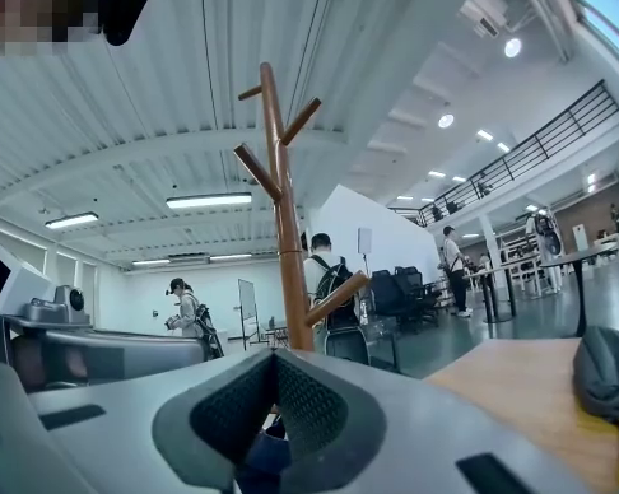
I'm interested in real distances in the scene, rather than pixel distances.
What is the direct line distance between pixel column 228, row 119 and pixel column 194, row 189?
Best guess: 1.41 m.
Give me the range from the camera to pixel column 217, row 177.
Pixel column 217, row 177 sits about 2.47 m away.
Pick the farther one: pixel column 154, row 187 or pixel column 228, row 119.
Pixel column 154, row 187, by depth.
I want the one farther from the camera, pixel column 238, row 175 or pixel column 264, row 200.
I think pixel column 264, row 200.
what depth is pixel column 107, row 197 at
2.01 m.
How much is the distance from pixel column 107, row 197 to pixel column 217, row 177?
Looks like 1.92 m.
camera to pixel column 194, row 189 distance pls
That's 2.57 m.
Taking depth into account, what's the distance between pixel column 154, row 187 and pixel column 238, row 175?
Just about 1.32 m.
